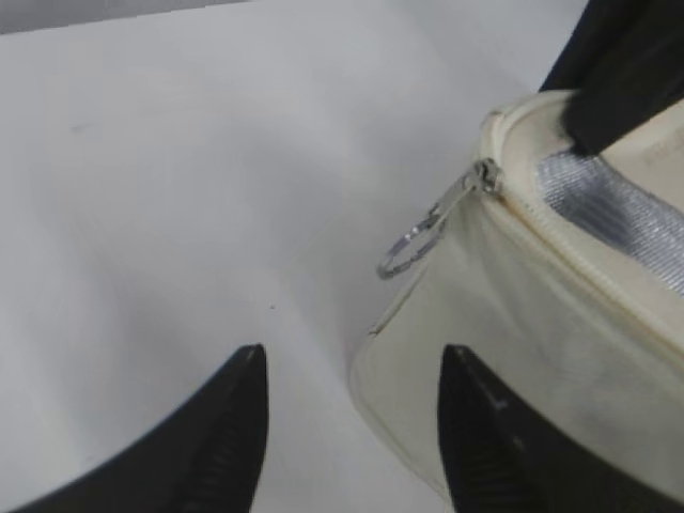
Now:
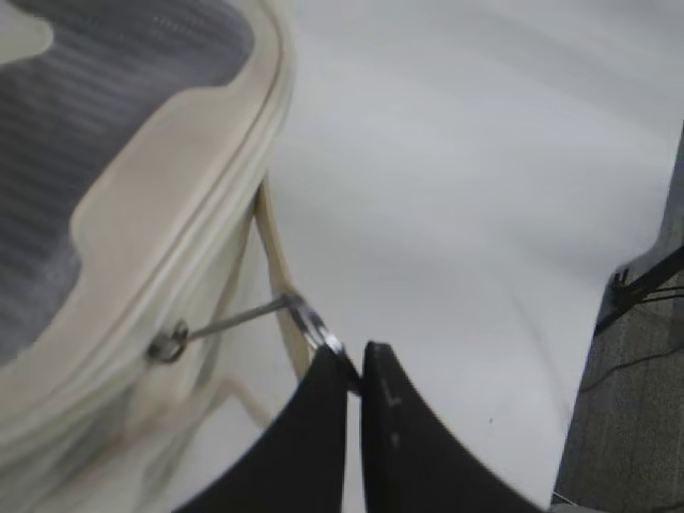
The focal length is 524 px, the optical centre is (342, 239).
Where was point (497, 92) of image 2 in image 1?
out of view
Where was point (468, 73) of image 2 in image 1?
out of view
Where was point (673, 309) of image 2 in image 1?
out of view
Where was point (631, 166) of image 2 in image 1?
out of view
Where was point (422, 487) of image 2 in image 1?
on the gripper
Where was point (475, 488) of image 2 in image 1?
on the gripper
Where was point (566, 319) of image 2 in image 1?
out of view
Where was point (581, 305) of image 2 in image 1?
out of view
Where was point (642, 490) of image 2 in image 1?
out of view
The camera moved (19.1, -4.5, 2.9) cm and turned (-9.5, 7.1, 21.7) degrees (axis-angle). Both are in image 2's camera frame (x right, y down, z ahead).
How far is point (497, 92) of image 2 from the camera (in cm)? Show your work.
In image 1: out of view, so can't triangulate
Estimated depth ~ 41.1 cm
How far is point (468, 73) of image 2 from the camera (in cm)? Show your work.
In image 1: out of view, so can't triangulate
Estimated depth ~ 41.8 cm
